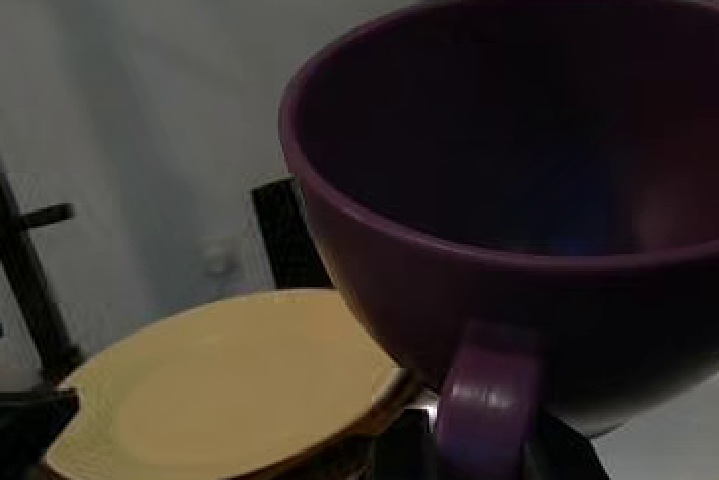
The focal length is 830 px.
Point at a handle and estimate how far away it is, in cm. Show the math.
Position in the image: (490, 391)
Opposite edges: (438, 403), (531, 425)
Apparent span = √((531 − 438)² + (425 − 403)²) = 96 px
Actual span ≈ 1.1 cm
Depth = focal length × actual span / apparent span = 830 × 1.1 / 96 = 9.5 cm
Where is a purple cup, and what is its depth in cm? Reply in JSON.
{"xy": [571, 192], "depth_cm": 17.2}
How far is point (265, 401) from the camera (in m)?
0.46
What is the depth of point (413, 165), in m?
0.17
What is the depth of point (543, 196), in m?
0.17
